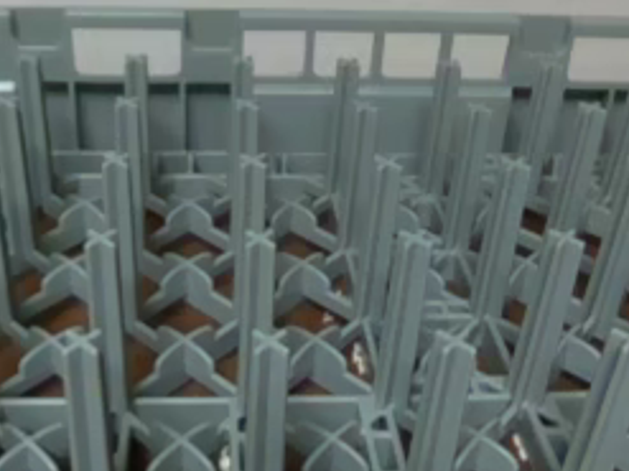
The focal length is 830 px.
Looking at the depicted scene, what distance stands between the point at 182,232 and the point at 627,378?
0.23 m

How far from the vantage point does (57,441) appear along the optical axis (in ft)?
0.95

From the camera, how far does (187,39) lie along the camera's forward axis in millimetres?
429

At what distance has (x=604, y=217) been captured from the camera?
462 mm

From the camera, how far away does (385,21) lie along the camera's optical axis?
44.8cm

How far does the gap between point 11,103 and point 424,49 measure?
0.914 ft

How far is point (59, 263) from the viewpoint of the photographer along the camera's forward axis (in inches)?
15.04

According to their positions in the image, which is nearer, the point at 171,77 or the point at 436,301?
the point at 436,301

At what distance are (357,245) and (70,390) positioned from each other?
196 mm

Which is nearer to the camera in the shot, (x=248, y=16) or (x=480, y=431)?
(x=480, y=431)

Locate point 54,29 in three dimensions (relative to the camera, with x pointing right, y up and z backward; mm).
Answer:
(-136, 108, -419)

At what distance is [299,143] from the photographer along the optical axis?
0.47m

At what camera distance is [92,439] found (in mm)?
252

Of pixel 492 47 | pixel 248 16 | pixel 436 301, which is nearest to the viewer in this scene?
pixel 436 301

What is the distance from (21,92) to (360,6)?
0.27m

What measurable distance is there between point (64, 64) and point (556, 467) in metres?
0.31

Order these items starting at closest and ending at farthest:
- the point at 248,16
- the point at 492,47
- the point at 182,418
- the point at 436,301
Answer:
the point at 182,418, the point at 436,301, the point at 248,16, the point at 492,47

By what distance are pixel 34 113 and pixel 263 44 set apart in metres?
0.18

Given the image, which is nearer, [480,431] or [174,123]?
[480,431]

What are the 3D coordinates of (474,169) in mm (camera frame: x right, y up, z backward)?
(78, 33, -411)

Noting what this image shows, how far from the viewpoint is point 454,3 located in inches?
23.87

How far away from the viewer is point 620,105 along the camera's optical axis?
0.49m

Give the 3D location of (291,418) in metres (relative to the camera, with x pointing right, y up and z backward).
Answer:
(-0.009, -0.069, -0.316)
